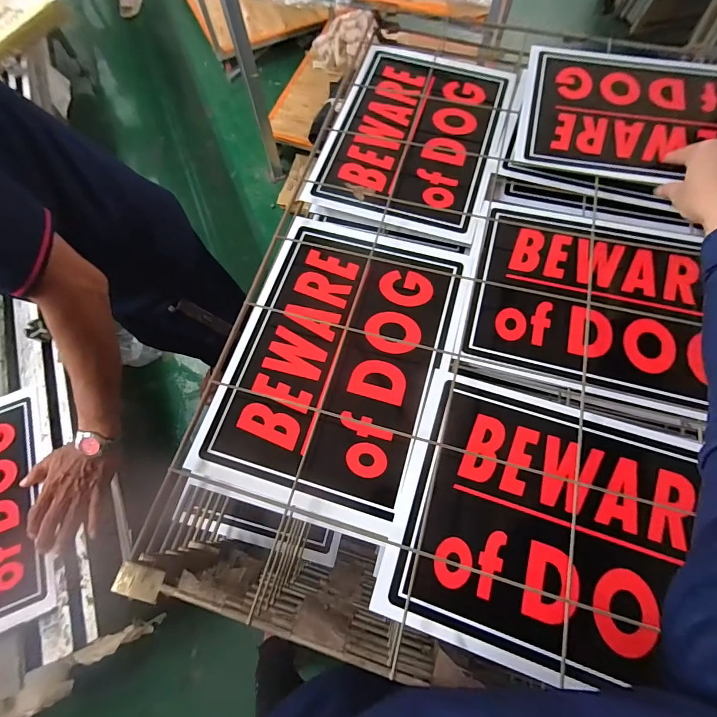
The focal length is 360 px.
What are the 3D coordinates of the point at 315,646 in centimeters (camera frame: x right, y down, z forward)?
(-3.7, 24.5, 31.0)

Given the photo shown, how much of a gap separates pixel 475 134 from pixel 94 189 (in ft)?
1.948

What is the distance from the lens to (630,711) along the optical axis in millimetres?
175

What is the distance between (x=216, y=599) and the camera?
328 mm

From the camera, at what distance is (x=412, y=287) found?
0.468 metres

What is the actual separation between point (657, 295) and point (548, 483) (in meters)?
0.276

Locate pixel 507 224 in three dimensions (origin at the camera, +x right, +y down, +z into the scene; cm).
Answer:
(20.3, -18.3, 49.5)

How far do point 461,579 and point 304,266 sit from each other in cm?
39.5

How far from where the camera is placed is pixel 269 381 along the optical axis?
42.6 cm

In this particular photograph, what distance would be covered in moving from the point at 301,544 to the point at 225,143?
7.208 feet

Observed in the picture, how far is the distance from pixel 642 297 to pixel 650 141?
237 millimetres

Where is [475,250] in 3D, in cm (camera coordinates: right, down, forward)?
(15.6, -14.5, 48.5)

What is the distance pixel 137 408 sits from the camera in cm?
149.4

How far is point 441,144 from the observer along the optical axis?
1.804 feet

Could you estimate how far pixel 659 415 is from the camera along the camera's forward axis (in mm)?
365

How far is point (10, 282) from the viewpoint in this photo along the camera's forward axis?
411mm

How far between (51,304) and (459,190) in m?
0.549

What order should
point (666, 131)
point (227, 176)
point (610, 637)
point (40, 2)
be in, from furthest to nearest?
point (227, 176) > point (40, 2) > point (666, 131) > point (610, 637)

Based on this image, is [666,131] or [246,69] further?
[246,69]

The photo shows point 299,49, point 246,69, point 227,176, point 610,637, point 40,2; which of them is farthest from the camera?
point 299,49

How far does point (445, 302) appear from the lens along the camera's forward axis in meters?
0.458

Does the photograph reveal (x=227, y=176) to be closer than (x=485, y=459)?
No

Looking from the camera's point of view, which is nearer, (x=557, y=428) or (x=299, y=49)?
(x=557, y=428)
